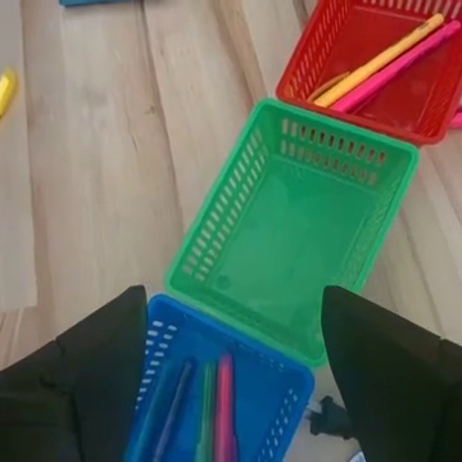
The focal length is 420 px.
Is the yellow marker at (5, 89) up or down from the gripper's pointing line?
Up

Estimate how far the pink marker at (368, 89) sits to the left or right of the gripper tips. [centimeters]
12.5 cm to the right

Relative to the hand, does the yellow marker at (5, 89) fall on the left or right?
Left

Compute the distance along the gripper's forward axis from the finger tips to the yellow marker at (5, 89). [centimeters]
Approx. 35.0 cm

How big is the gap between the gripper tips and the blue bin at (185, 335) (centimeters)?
Approx. 21.7 cm

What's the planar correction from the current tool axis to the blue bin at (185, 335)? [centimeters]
2.0 cm to the left / 12.9 cm down

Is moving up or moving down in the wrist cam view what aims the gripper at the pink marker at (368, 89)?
Up

